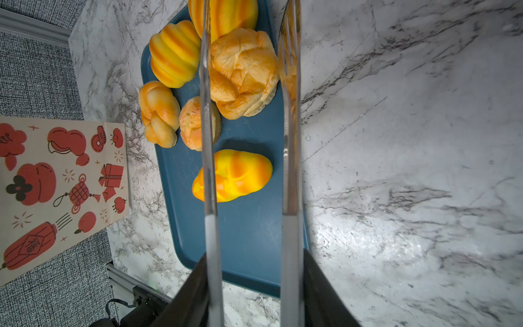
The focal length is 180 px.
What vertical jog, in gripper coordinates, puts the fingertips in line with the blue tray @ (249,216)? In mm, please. It's 90 mm down in the gripper's frame.
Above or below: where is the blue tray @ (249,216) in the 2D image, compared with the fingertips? In the 2D image, the blue tray @ (249,216) is above the fingertips.
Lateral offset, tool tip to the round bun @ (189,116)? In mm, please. Approximately 85 mm left.
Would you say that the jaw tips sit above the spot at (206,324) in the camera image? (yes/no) Yes.
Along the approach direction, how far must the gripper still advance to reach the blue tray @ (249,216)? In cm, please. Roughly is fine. Estimated 13 cm.
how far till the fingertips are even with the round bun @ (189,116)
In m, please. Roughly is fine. 0.17 m from the fingertips.
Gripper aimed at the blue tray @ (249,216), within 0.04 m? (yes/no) no
